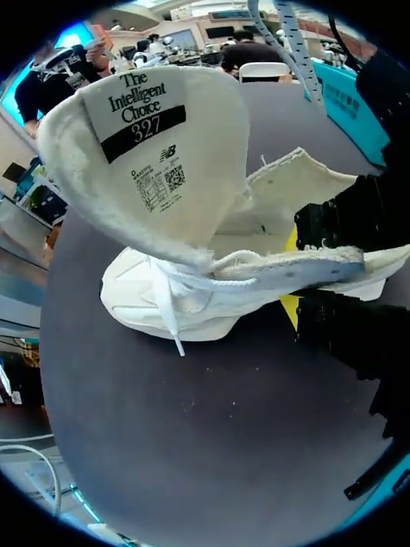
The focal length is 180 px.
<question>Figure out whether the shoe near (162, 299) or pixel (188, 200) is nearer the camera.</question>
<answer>pixel (188, 200)</answer>
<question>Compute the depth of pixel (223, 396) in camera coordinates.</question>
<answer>14.3cm</answer>
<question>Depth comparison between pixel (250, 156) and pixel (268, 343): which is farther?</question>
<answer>pixel (250, 156)</answer>
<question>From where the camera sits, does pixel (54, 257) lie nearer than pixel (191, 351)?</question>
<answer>nope</answer>
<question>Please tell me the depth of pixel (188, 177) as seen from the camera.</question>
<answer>6.7cm</answer>
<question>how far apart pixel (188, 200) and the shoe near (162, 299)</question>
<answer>5.4cm</answer>
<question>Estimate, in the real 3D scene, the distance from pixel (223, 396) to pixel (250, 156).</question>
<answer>30.6cm</answer>
